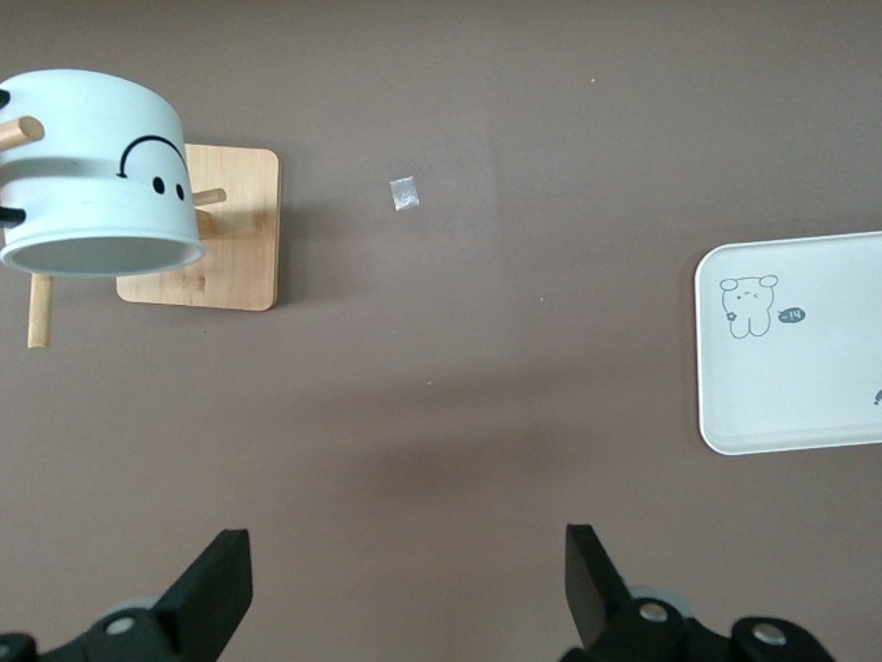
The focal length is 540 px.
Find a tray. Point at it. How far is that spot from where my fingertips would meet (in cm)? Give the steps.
Where the fingertips would meet: pixel (411, 539), depth ≈ 16.4 cm
Tray: pixel (788, 311), depth ≈ 54.6 cm
Ahead = object depth - fingertip depth = 54.6 - 16.4 = 38.2 cm
Right of the fingertips ≈ 36.4 cm
Down from the fingertips ≈ -8.9 cm
Distance = √(ahead² + right² + down²) = √(38.2² + 36.4² + (-8.9)²) = 53.5 cm
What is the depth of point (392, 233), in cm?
54.1
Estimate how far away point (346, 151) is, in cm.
53.2
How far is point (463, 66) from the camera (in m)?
0.523
